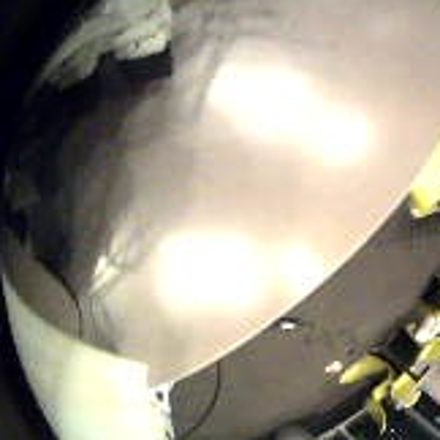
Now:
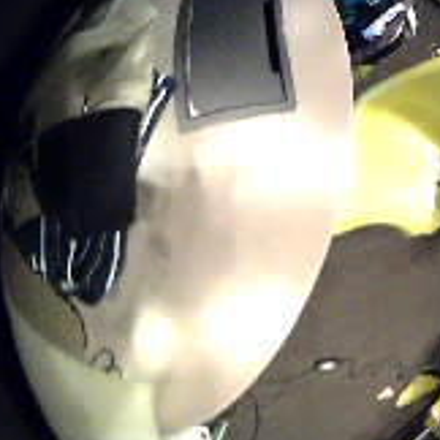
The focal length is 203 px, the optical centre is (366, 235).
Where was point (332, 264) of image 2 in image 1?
hidden
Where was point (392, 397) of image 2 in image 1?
[338, 372]
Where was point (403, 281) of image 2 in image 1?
[381, 256]
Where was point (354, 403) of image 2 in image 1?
[303, 370]
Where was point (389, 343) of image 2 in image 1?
[351, 316]
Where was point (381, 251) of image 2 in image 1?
hidden
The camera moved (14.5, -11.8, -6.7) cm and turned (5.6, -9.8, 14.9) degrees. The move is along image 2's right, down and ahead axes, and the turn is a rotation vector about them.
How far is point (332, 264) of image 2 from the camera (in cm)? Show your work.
Same point in image 1: hidden, so can't triangulate
Depth by eye ≈ 115.9 cm
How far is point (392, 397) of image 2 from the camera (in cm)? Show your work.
Same point in image 1: (338, 372)
Lens distortion: too large to triangulate
Depth by eye ≈ 191.1 cm
